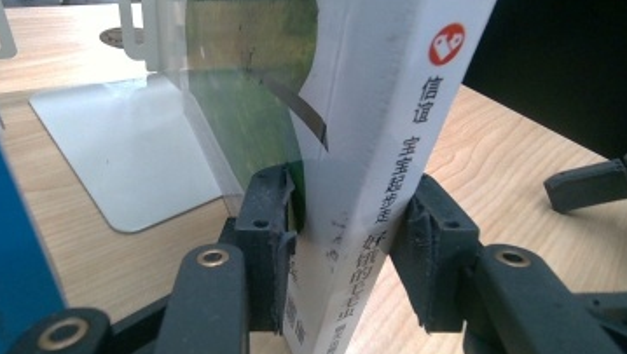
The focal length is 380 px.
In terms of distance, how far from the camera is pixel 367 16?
0.204ft

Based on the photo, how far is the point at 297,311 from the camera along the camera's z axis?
111 millimetres

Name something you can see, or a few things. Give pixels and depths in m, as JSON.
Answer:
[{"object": "white book", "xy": [383, 142], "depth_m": 0.067}]

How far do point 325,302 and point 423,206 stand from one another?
0.034 meters

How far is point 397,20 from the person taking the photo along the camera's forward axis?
0.188ft

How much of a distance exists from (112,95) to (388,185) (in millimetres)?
224

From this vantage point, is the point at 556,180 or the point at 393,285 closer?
the point at 393,285

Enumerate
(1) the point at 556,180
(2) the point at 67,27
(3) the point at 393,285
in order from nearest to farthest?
(3) the point at 393,285 → (1) the point at 556,180 → (2) the point at 67,27

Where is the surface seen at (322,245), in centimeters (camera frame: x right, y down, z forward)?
(0.2, 1.6, 8.8)

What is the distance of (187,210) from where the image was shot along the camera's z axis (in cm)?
17.9

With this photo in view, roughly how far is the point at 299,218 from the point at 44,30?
31.5 cm

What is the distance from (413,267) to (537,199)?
0.686ft

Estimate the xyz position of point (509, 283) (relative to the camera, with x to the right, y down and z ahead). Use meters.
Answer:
(0.032, 0.018, 0.064)

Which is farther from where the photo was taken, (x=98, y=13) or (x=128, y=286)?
(x=98, y=13)

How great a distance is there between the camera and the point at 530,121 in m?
0.346

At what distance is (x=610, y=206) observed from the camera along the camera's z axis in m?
0.262

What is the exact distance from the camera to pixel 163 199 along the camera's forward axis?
18.0cm

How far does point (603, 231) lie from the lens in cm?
24.0
